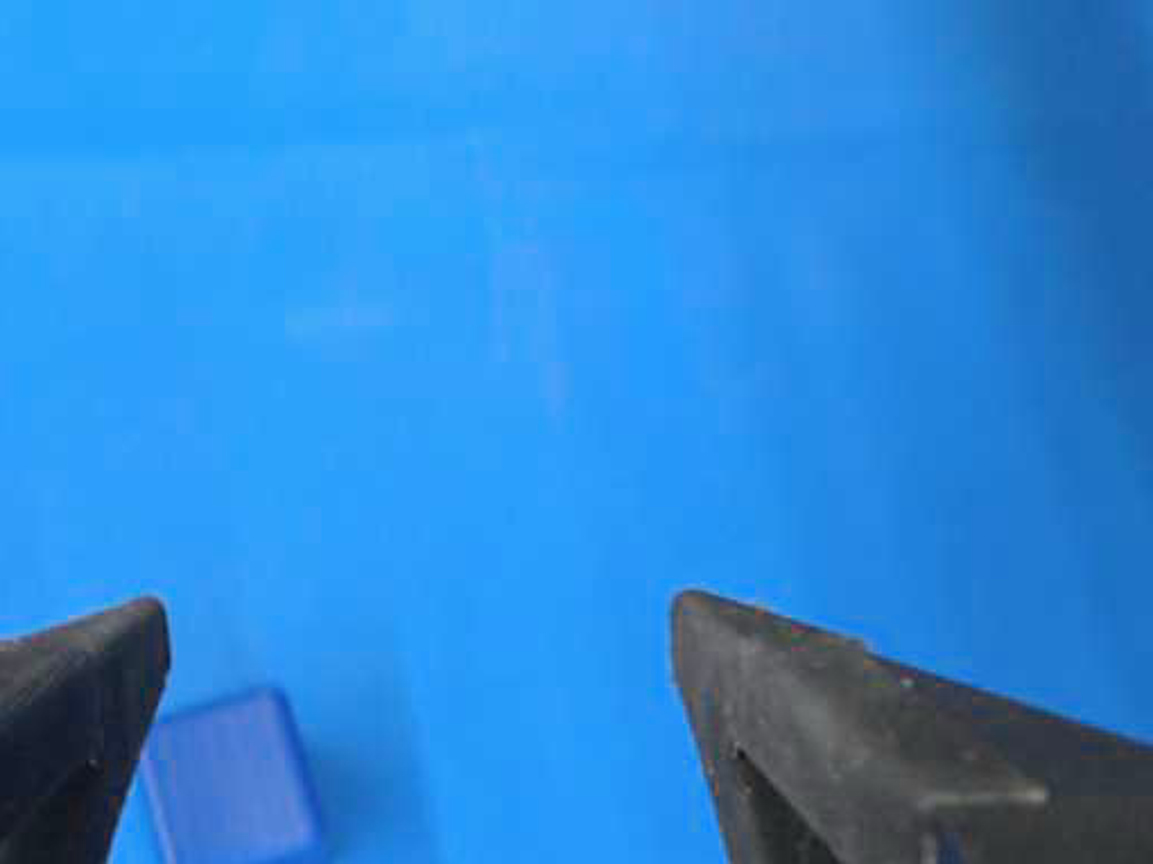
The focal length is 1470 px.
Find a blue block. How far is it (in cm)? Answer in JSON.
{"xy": [231, 792], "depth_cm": 34.5}
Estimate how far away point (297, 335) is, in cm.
45.5
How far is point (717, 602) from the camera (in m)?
0.144
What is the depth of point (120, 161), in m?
0.475
